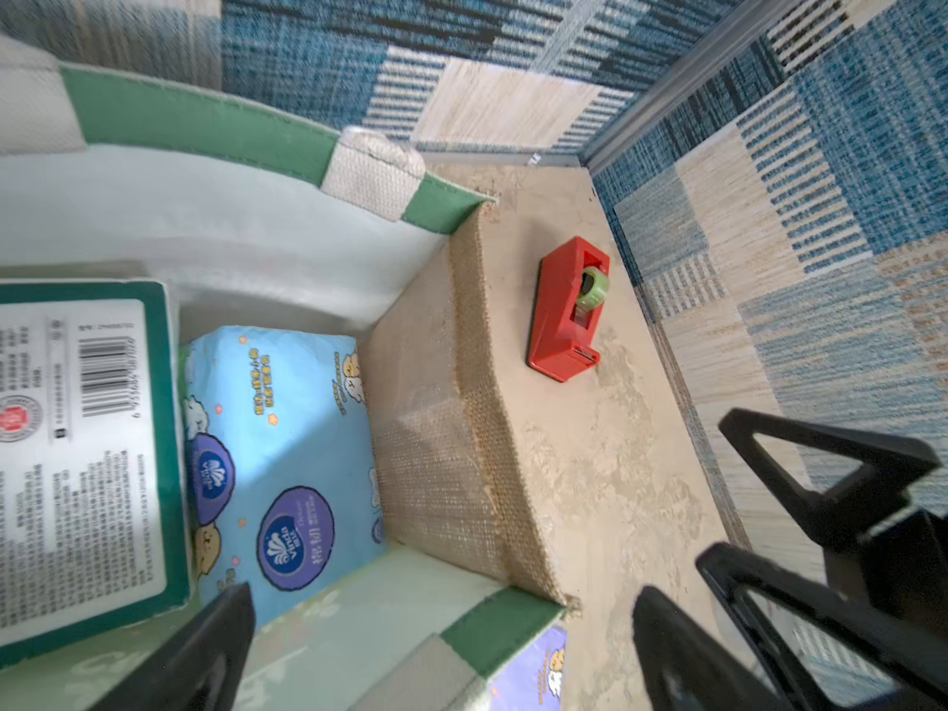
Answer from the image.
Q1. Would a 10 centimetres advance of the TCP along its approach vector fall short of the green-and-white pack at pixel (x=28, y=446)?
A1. No.

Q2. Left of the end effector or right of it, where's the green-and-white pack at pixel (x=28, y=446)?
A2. left

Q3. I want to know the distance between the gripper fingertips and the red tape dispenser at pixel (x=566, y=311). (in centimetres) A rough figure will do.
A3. About 40 centimetres straight-line.

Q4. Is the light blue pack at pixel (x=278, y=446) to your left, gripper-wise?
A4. Yes.

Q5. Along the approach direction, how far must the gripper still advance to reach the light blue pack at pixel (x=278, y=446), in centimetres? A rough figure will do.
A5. Approximately 10 centimetres.

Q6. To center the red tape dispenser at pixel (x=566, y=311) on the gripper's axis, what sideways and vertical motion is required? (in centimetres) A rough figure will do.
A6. Move the gripper 14 centimetres right and 8 centimetres down.

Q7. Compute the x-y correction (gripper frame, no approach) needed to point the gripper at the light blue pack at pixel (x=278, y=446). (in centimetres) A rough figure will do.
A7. To line the gripper up with the light blue pack at pixel (x=278, y=446) in its own frame, it should move 9 centimetres left and 5 centimetres down.

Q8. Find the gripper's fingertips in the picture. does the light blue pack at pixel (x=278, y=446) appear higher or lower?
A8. The light blue pack at pixel (x=278, y=446) is higher in the picture.

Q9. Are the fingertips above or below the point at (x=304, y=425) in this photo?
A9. The fingertips appear below the point at (x=304, y=425) in the photo.

